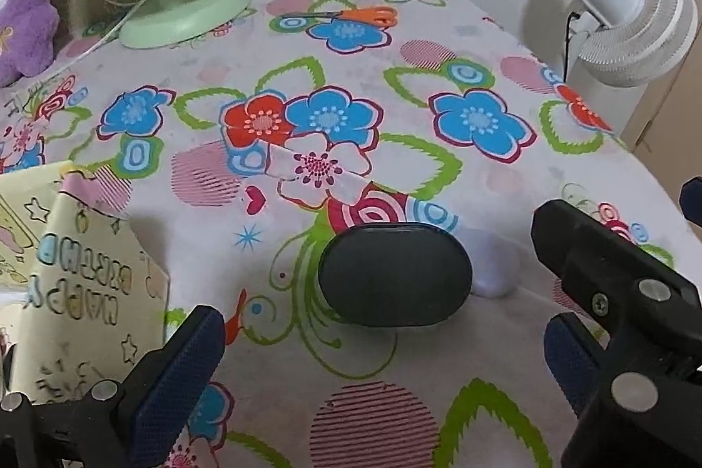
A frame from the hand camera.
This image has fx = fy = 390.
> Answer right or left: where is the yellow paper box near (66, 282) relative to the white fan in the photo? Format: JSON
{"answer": "left"}
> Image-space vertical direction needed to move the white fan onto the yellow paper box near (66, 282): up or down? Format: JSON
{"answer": "down"}
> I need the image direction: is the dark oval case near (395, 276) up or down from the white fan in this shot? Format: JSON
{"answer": "down"}
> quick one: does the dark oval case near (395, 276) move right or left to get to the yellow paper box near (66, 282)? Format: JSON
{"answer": "left"}
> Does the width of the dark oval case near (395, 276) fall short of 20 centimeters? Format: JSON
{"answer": true}
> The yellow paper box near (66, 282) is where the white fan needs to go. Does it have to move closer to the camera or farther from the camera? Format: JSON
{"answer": "closer"}
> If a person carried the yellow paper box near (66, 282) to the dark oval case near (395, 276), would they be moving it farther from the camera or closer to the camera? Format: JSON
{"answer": "farther"}
